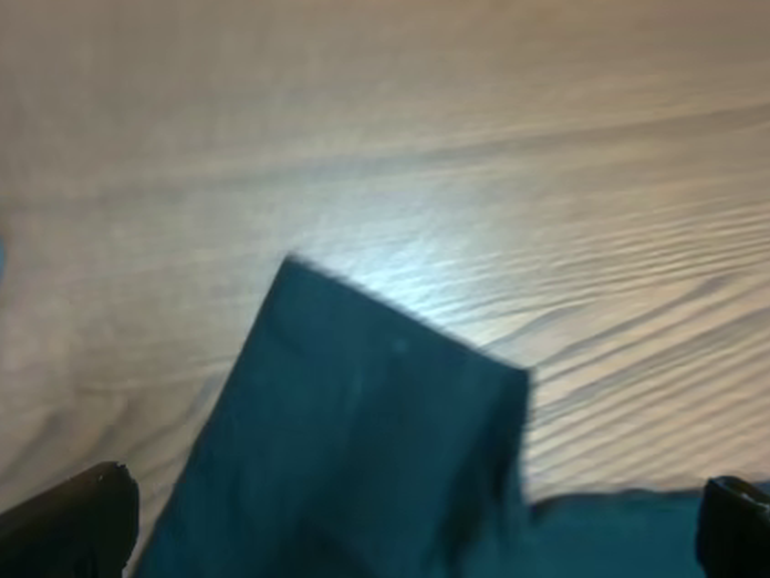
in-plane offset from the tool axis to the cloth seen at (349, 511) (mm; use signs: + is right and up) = [-30, -125]
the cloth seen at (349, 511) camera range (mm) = 253
